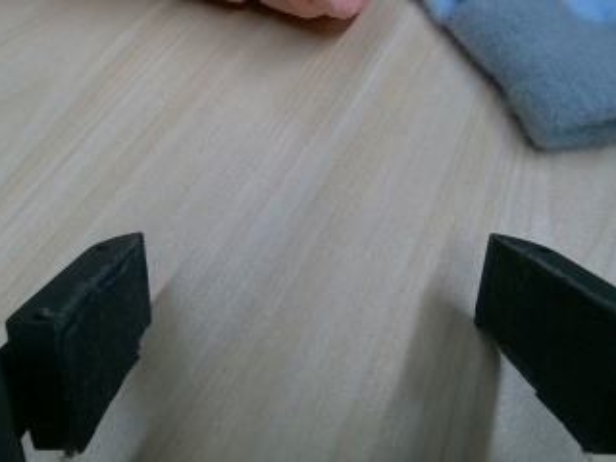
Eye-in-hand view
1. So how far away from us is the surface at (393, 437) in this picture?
0.09 meters.
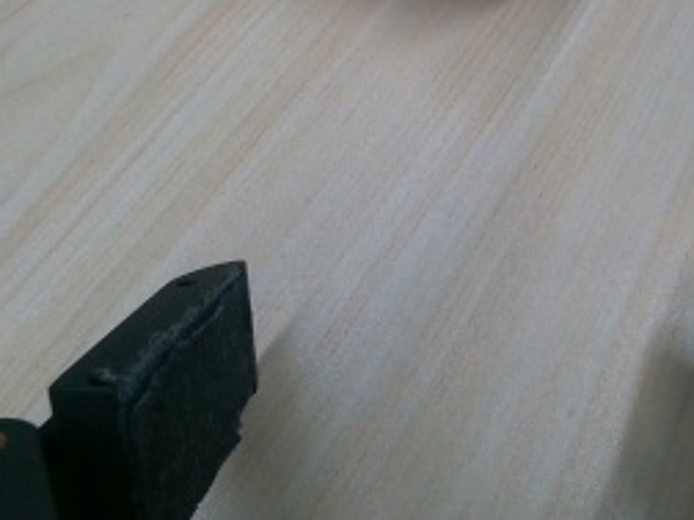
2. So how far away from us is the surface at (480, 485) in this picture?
0.09 meters.
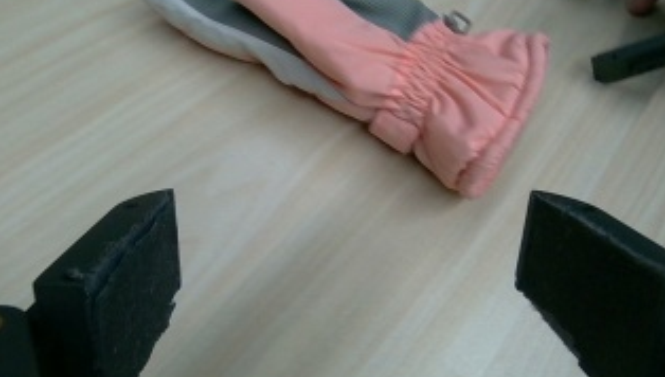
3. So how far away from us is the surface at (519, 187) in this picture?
0.25 meters.
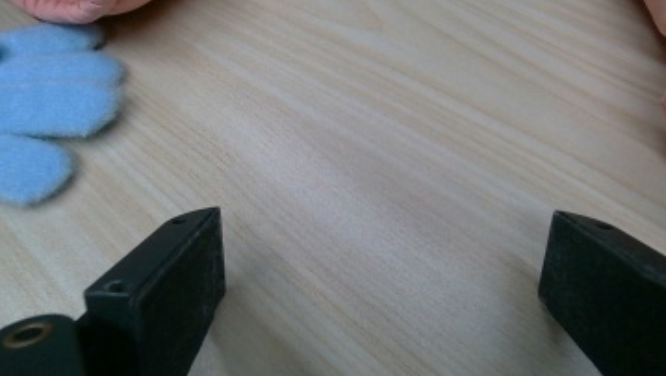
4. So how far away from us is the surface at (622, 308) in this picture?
0.06 meters.
